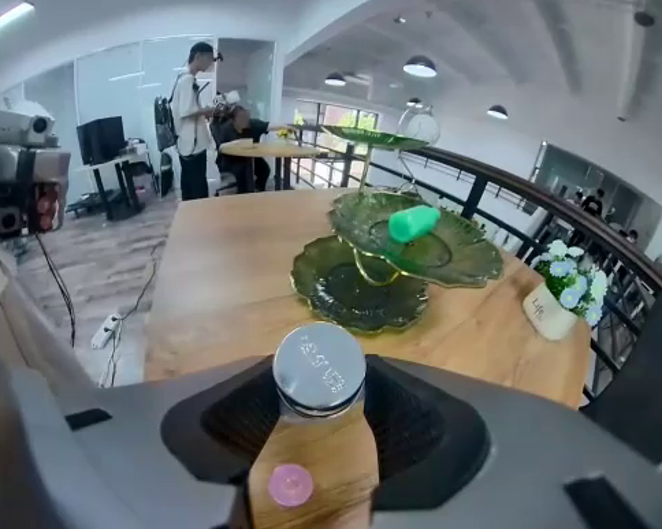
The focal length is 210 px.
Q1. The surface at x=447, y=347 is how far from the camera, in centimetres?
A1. 29.8cm.

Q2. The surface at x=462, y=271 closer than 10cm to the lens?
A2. Nope.

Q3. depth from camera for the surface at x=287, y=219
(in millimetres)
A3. 574mm.

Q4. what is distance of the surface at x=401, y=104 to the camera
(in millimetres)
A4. 4909mm.

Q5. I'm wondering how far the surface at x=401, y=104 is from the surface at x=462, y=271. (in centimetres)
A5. 687.1cm.

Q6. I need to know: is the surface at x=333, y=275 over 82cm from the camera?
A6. Nope.

